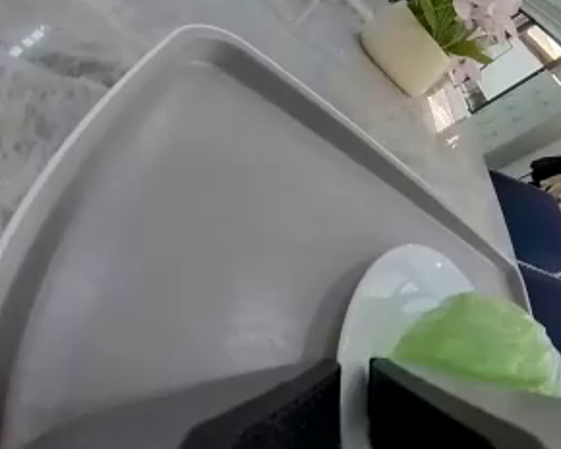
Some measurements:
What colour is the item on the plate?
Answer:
It is light green.
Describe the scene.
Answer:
A large grey tray with a raised rim rests on a shiny, marbled surface. On the tray is a round white plate holding a translucent green item, with dark gripper fingers at the bottom edge. Behind it are pale flowers with leaves in a light-coloured pot, and dark blue seating is visible at the right.
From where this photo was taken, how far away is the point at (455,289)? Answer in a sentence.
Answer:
The depth is 137 mm.
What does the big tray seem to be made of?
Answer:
It seems to be made of smooth, hard plastic.
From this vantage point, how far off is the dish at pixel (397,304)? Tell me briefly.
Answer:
121 mm from the camera.
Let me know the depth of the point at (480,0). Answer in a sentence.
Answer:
I'd say 216 mm.
